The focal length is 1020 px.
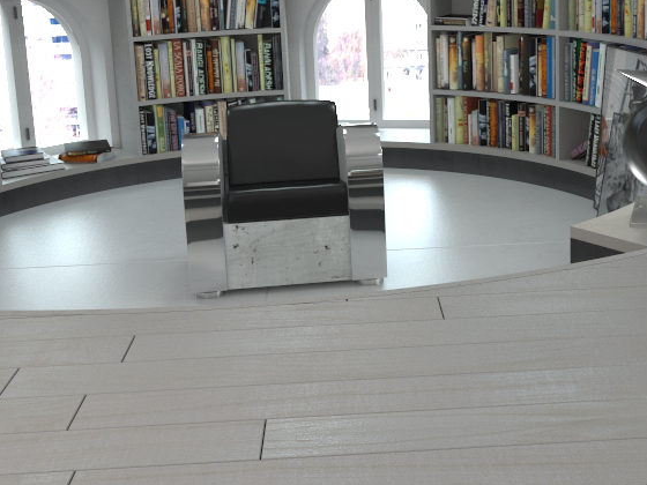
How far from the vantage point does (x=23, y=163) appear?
19.7 ft

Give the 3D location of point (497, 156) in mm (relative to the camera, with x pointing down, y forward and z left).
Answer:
(-509, 6028, -1034)

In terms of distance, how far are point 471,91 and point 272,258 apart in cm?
228

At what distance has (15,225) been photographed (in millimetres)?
5585

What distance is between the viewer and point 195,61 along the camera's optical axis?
6.34m

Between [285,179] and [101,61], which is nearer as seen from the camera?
[285,179]

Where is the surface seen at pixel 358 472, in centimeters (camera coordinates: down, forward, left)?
(33, 152, -5)

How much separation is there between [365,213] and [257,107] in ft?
2.68

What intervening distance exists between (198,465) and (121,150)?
514 cm

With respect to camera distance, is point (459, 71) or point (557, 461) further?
point (459, 71)

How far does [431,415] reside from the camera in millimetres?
1681

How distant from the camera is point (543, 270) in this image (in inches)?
91.3

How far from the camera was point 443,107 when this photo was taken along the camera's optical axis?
623 centimetres

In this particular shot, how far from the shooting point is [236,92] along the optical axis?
6.41m

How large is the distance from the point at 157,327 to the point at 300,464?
2.16 ft

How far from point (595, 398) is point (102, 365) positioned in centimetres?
89

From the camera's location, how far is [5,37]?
14.2 meters

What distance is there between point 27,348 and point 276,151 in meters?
2.67

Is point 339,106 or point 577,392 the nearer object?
point 577,392

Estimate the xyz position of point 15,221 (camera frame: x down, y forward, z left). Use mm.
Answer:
(-123, 5674, 1662)

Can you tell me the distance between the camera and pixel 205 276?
4276 mm

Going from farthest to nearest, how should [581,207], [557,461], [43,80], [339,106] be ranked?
1. [339,106]
2. [43,80]
3. [581,207]
4. [557,461]

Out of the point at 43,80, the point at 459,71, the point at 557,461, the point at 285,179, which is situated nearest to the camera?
the point at 557,461
